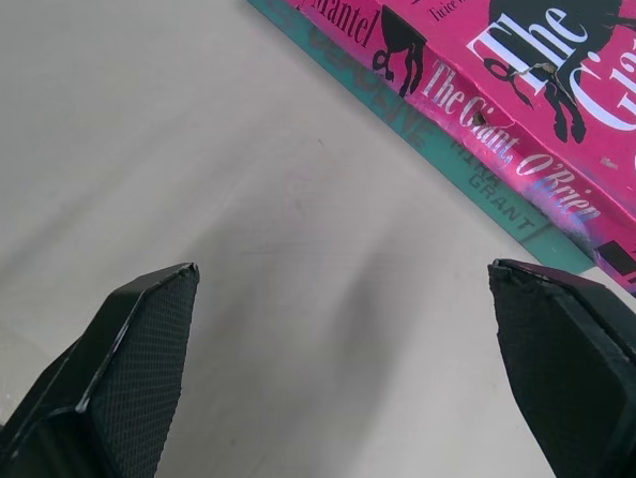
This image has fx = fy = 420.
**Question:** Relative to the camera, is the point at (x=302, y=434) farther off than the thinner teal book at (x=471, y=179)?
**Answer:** no

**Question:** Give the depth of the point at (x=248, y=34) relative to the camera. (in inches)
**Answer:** Around 8.4 in.

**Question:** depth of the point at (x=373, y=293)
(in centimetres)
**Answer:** Its depth is about 17.3 cm.

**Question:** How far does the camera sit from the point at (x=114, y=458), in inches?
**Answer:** About 2.4 in.

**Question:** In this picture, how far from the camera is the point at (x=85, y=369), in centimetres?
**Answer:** Around 5.9 cm.

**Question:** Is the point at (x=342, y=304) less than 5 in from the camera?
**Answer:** no

